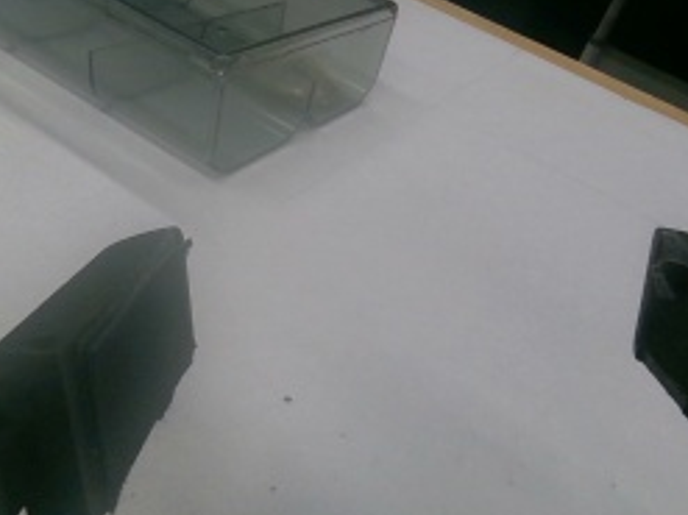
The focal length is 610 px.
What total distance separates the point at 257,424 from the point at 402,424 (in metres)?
0.039

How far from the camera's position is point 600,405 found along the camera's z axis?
18.6 centimetres

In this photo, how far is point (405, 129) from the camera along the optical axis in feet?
0.957

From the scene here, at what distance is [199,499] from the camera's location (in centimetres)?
13.7

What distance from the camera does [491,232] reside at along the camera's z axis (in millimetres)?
242

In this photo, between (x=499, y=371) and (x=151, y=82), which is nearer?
(x=499, y=371)

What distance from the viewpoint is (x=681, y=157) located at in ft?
1.141

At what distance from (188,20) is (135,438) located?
291 mm

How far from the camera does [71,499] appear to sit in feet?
0.224

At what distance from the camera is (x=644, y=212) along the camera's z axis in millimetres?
287

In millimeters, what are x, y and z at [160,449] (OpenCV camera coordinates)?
(-43, 45, 144)

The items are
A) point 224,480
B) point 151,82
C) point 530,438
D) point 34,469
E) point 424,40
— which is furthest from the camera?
point 424,40

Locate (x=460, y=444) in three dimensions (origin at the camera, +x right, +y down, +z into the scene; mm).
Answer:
(32, 50, 164)

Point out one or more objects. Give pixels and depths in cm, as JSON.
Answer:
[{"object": "box", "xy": [154, 23], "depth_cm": 19.9}]

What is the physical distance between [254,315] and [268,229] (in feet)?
0.136

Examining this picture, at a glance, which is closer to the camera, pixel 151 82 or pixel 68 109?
pixel 151 82

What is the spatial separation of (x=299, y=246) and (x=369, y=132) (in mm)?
95

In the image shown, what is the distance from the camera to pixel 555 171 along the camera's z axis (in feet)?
0.973
